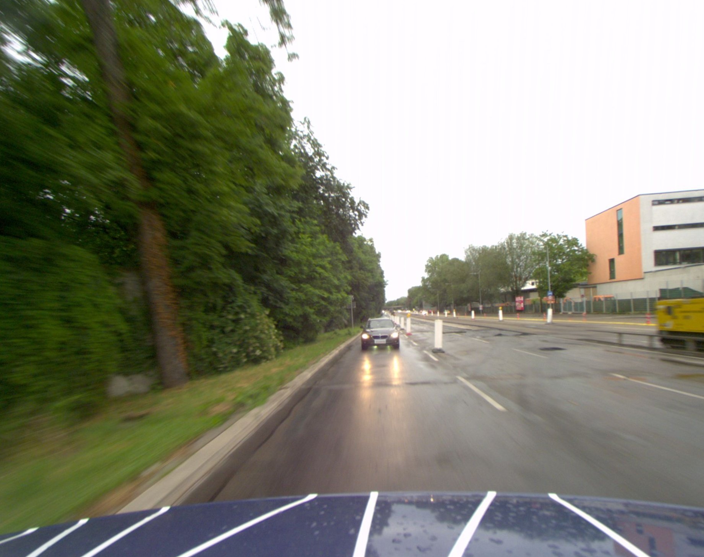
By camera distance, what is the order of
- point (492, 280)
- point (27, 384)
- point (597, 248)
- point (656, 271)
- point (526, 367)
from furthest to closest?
point (492, 280), point (597, 248), point (656, 271), point (526, 367), point (27, 384)

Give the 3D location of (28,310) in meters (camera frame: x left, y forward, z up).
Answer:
(6.19, 7.12, -0.66)

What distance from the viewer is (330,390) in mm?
7688

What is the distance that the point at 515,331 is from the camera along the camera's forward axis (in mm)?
22160

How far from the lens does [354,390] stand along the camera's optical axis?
298 inches

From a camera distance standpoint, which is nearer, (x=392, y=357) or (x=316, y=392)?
(x=316, y=392)

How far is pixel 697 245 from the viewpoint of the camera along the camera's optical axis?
39367 mm

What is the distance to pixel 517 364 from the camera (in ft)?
31.6

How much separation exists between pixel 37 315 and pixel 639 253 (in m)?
53.8

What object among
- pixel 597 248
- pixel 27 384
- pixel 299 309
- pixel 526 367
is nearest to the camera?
pixel 27 384

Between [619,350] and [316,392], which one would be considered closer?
[316,392]

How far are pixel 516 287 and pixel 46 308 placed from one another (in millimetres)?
70662

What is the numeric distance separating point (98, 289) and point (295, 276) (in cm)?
1225

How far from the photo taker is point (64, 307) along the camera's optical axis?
26.0 ft

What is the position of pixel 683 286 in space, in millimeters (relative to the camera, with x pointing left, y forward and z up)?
(-32659, 32143, -819)

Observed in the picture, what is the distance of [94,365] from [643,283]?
52839 mm

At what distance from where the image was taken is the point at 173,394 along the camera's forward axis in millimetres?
10624

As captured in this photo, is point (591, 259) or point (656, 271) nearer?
point (656, 271)

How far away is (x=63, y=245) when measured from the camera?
9631mm

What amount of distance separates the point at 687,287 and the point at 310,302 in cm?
3728

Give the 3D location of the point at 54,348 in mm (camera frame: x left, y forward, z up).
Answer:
(6227, 7633, -1523)

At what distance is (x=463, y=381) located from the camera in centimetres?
768

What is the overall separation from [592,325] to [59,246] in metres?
18.2
